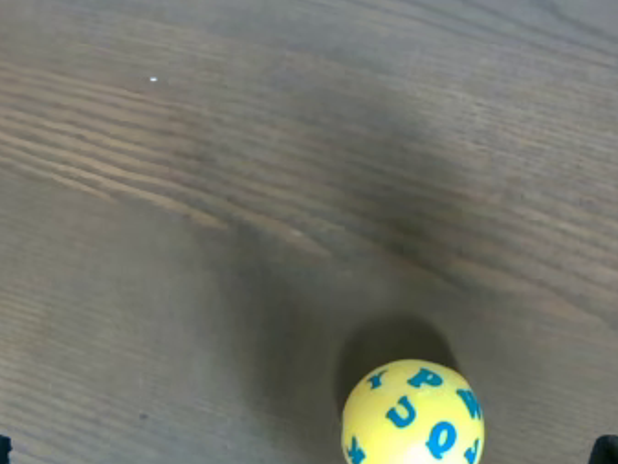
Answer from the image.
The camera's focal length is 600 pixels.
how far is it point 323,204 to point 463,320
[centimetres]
10.7 centimetres
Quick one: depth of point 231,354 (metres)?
Point 231,354 sits about 0.324 metres away.
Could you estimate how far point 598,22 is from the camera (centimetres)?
Looks like 43.7 centimetres.
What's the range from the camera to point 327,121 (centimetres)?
That's 39.4 centimetres.
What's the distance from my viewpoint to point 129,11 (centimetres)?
Somewhere near 43.0 centimetres.
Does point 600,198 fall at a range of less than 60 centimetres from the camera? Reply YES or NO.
YES
